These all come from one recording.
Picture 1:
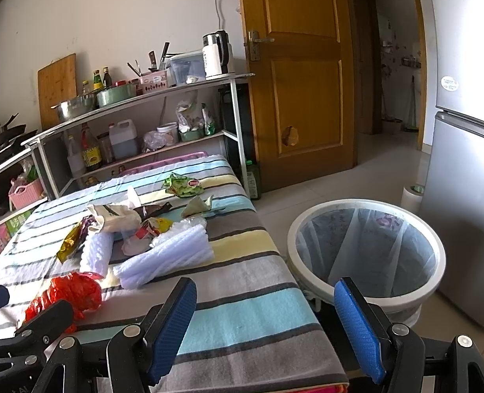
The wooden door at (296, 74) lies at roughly 126.5 cm from the camera.
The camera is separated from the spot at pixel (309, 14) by 111.9 cm.
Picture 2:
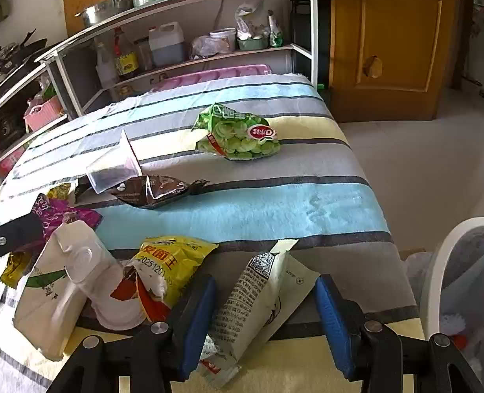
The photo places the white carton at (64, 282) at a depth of 11.3 cm.
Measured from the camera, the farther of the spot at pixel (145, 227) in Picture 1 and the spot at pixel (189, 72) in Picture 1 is the spot at pixel (189, 72) in Picture 1.
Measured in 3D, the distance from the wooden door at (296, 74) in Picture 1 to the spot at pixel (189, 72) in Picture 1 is 60.3 cm.
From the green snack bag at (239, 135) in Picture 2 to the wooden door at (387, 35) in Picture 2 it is 116.9 cm.
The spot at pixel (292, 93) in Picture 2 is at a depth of 28.2 cm.
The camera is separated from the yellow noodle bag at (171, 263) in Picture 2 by 11.2 cm.
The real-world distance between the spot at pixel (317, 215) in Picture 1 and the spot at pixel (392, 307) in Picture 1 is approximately 21.5 cm.
